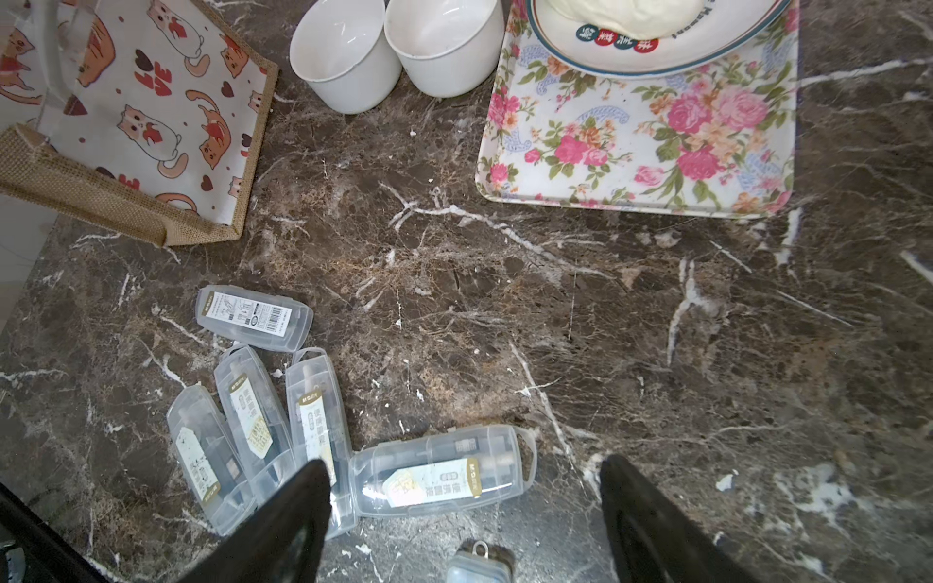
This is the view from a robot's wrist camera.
| tool tip to the end case at pixel column 440, row 478 | 15.1 centimeters. |
